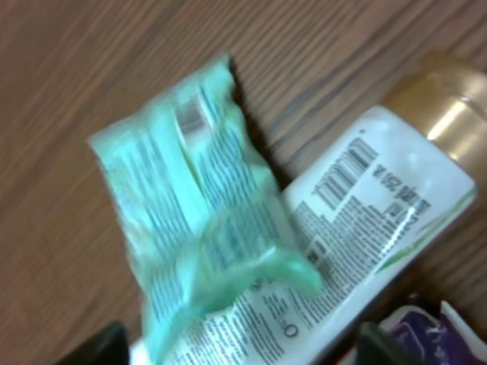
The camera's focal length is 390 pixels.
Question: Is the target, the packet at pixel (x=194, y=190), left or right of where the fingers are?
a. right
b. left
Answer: b

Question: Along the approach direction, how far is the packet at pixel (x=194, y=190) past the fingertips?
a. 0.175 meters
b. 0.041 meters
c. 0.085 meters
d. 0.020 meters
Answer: c

